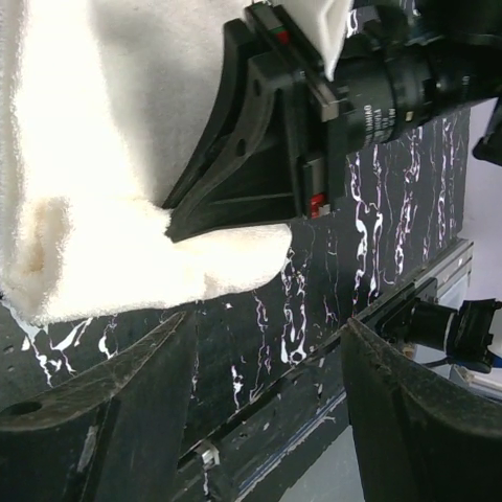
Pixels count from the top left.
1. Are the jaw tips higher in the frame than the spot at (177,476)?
Yes.
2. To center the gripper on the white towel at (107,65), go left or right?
The white towel at (107,65)? left.
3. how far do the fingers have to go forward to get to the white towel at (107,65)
13.0 cm from the fingertips.
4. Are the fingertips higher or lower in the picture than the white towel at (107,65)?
In the picture, the fingertips appear lower than the white towel at (107,65).
